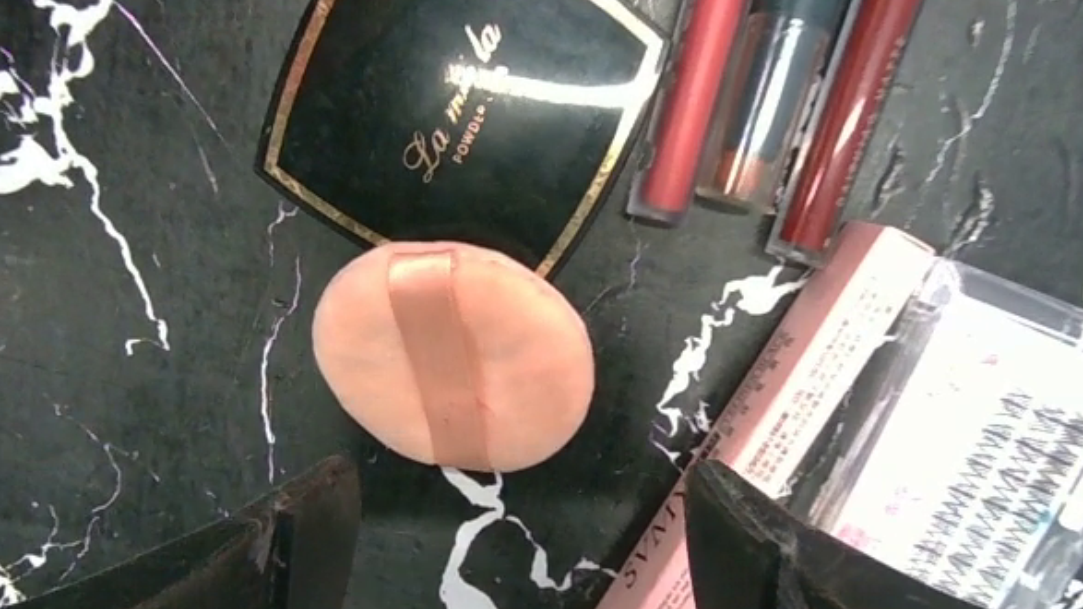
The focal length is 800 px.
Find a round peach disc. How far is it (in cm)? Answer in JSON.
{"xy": [451, 357], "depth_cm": 15.7}
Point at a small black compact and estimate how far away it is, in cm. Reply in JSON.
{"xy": [467, 87], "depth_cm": 15.3}
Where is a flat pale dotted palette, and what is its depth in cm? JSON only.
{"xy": [1000, 432], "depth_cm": 18.9}
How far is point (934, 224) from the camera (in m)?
0.179
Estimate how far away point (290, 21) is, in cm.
16.6
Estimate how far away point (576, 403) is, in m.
0.164
